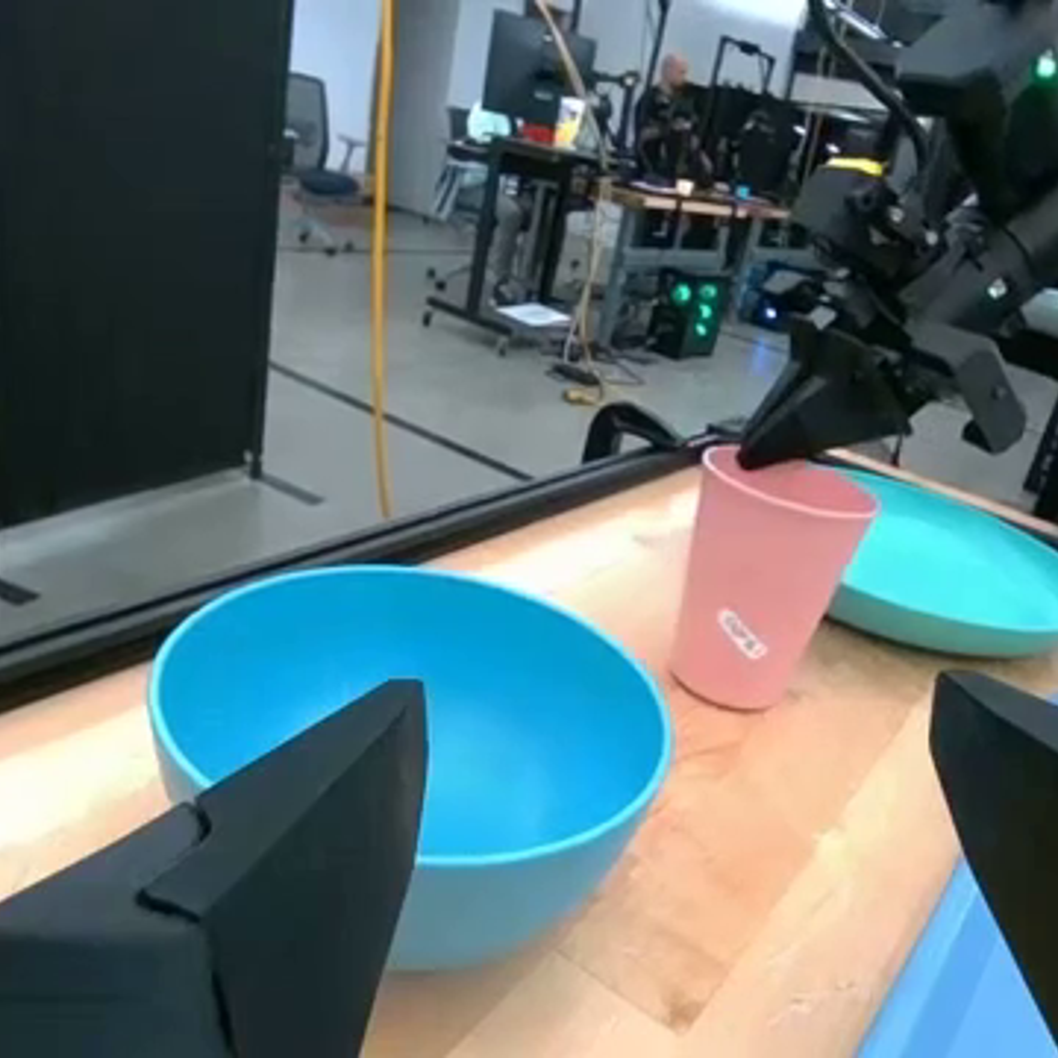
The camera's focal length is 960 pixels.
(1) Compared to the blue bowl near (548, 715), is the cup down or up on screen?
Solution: up
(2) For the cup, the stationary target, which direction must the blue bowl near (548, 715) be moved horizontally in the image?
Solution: right
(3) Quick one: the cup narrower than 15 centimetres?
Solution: yes
